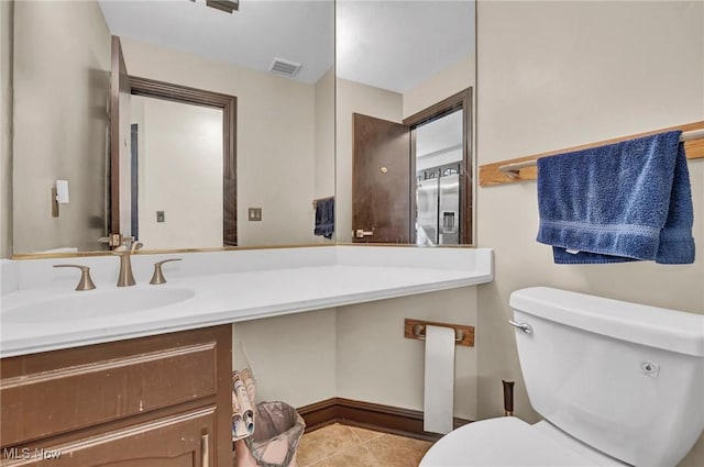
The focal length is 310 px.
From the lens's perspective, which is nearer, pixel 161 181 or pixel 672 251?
pixel 672 251

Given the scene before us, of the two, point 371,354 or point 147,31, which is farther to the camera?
point 371,354

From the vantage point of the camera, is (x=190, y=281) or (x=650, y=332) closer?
(x=650, y=332)

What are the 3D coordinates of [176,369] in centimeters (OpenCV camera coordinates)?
(-41, 32, 73)

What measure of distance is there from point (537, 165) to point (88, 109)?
5.33ft

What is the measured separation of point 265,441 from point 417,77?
5.70 ft

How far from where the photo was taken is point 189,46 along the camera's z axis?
50.8 inches

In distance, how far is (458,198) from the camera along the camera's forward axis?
145 centimetres

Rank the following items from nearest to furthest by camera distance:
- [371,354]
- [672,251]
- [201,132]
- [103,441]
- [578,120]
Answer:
[103,441]
[672,251]
[578,120]
[201,132]
[371,354]

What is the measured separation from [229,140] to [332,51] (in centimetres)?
73

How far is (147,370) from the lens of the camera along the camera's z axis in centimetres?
70

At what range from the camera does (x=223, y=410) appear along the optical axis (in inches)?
31.6

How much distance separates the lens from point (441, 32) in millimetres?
1485

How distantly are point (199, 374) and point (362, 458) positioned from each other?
1.00m

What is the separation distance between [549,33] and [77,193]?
6.01 feet

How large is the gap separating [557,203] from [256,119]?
49.9 inches

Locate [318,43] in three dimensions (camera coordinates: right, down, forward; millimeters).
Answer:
(-169, -959, 1584)

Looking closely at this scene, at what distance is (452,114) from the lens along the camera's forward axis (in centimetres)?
146

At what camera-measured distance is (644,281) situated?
976 millimetres

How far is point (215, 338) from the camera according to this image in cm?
78

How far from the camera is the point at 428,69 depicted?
4.95ft

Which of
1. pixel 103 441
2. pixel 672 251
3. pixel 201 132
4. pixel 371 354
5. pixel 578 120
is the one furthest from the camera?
pixel 371 354

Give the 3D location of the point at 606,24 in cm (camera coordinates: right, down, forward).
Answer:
(85, -70, 105)
